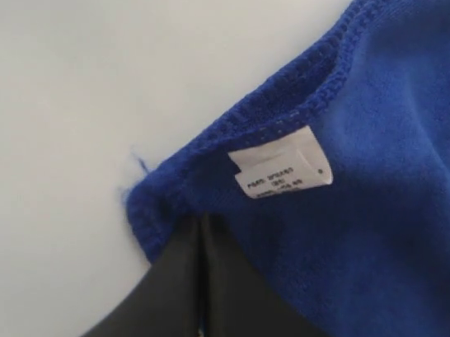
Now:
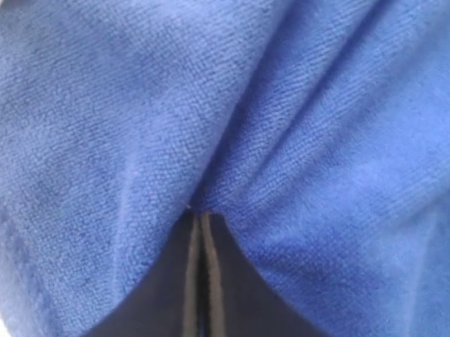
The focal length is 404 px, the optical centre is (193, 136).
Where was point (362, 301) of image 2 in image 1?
out of view
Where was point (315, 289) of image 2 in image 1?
out of view
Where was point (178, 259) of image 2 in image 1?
on the gripper
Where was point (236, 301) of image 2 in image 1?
on the gripper
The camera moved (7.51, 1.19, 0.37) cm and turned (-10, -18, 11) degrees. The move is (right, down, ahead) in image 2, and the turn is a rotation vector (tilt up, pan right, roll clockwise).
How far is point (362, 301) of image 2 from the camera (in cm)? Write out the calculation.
Match in image 1: out of view, so can't triangulate
Depth ≈ 12.3 cm
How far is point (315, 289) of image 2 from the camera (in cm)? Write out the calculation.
Match in image 1: out of view, so can't triangulate
Depth ≈ 12.3 cm
